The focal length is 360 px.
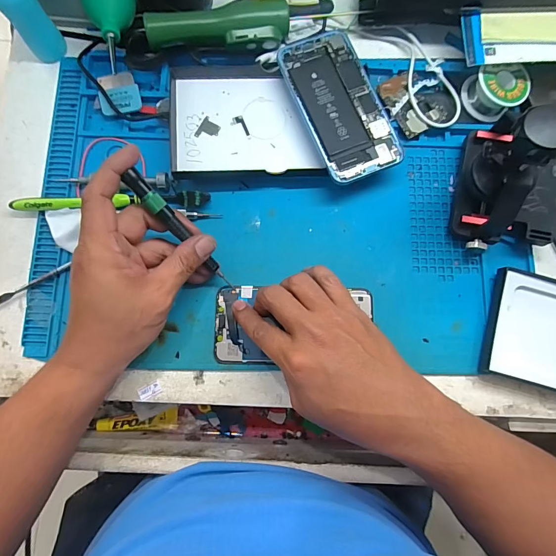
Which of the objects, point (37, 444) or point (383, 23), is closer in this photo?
point (37, 444)

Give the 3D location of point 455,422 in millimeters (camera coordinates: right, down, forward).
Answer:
(128, 104, 258)

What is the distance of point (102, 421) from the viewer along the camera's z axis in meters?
0.410

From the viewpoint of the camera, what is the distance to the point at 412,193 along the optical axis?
36.3 cm

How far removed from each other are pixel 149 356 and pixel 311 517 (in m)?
0.190

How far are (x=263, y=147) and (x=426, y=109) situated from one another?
0.565 feet

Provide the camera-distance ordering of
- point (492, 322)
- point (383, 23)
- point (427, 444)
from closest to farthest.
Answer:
1. point (427, 444)
2. point (492, 322)
3. point (383, 23)

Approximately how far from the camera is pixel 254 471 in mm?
320

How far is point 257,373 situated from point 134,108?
0.949 ft

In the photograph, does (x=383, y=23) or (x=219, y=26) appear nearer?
(x=219, y=26)

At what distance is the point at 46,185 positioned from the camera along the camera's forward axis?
1.164ft

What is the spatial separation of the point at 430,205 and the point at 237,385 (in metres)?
0.258

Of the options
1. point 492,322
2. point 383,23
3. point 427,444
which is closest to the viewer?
point 427,444

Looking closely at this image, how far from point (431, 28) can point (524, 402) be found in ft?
1.338

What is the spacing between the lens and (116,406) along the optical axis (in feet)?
1.396

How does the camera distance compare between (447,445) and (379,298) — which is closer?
(447,445)

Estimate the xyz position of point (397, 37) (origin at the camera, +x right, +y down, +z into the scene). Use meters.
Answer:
(0.131, -0.262, 0.391)

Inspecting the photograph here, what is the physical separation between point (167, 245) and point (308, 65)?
221 millimetres

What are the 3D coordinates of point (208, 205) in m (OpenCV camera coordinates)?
(-0.068, -0.071, 0.349)

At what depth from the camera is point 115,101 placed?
35.8 cm

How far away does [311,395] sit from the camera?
25.2 centimetres

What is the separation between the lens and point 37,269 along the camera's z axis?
341 mm

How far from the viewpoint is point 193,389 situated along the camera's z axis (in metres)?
0.327
